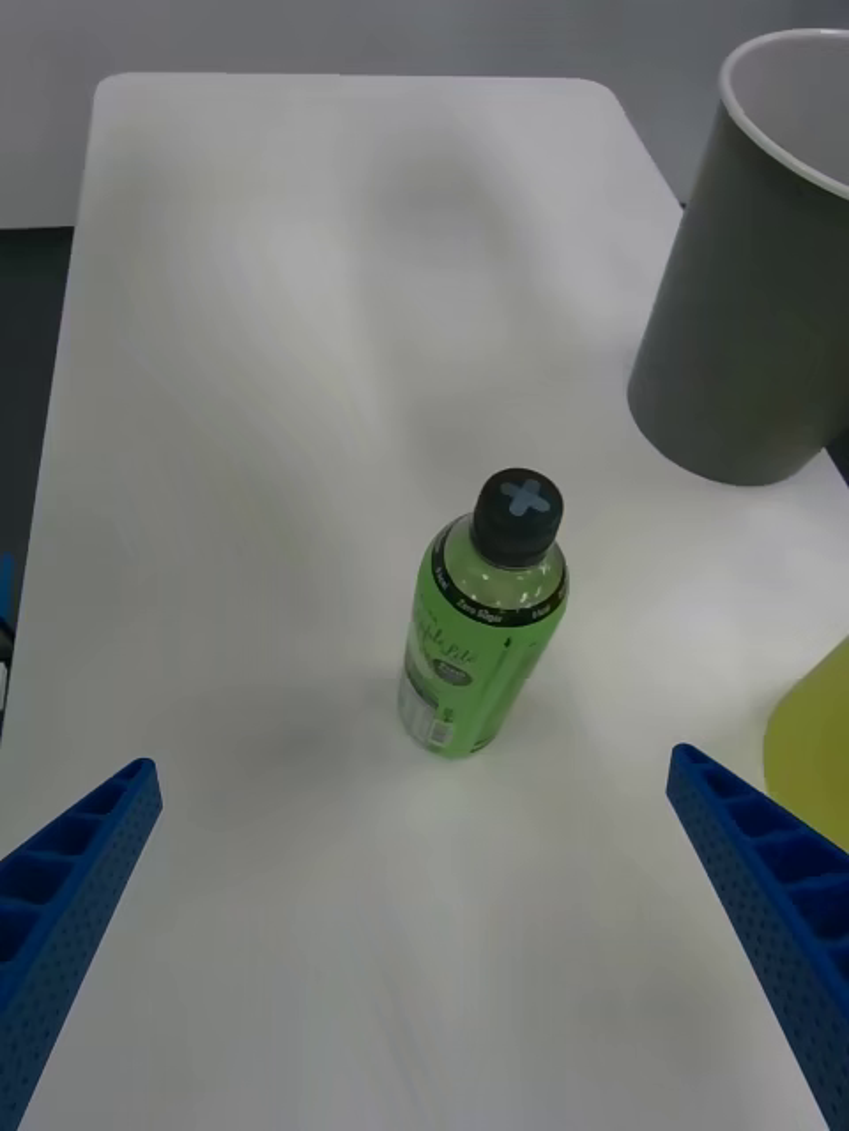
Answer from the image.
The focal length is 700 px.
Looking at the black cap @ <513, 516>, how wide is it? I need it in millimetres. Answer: ~29 millimetres
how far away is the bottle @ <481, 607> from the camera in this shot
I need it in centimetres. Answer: ~26.4 centimetres
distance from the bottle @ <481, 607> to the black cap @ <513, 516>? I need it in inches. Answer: ~1.6 inches
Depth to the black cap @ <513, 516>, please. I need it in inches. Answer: ~9.4 inches
